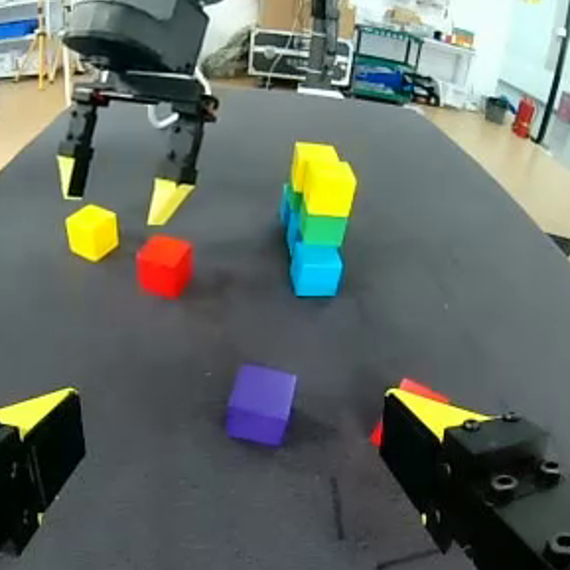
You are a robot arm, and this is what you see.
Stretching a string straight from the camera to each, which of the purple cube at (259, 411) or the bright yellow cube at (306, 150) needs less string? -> the purple cube
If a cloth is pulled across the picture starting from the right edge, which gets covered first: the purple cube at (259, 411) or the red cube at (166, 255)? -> the purple cube
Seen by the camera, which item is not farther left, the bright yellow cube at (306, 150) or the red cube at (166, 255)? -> the bright yellow cube
